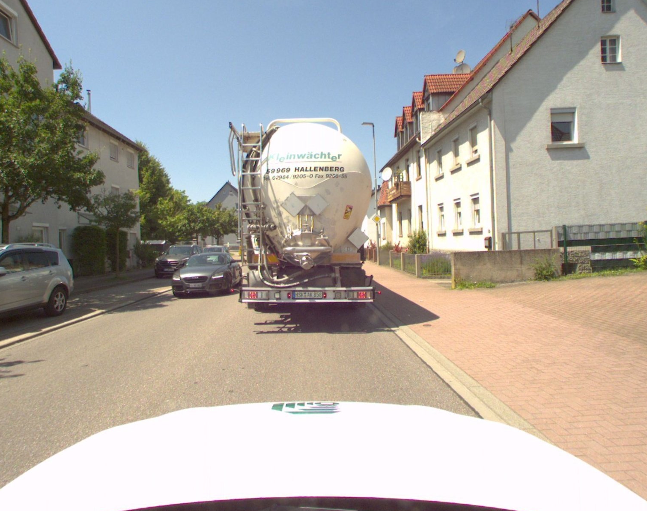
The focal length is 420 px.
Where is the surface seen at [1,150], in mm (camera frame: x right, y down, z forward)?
(-7952, -2551, 9698)

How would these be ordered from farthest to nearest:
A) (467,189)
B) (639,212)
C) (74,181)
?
(467,189) > (639,212) > (74,181)

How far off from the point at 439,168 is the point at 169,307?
16.9 metres

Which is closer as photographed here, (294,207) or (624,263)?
(294,207)

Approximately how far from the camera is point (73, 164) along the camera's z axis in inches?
448

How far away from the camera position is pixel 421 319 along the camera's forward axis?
8094 millimetres

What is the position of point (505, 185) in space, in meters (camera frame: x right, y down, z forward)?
(6.74, -2.58, 15.87)

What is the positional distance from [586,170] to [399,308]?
11.1 metres

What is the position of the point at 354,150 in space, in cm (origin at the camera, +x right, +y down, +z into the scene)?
(52, -188, 749)

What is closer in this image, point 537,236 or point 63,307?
point 63,307

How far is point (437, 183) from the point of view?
22628 millimetres

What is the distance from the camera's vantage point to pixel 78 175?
10.9 metres

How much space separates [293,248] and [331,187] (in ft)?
4.20

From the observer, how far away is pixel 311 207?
276 inches

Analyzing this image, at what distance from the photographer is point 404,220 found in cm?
3063

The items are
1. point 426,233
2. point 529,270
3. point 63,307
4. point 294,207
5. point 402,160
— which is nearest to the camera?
point 294,207

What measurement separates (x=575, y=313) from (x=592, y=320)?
0.64m

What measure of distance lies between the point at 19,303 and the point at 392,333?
741 cm

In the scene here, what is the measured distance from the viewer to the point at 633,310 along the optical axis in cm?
738

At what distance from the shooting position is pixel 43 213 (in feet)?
55.6

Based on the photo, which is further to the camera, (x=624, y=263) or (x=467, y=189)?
(x=467, y=189)

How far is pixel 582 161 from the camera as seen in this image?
15.9 meters

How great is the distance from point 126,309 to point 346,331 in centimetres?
666
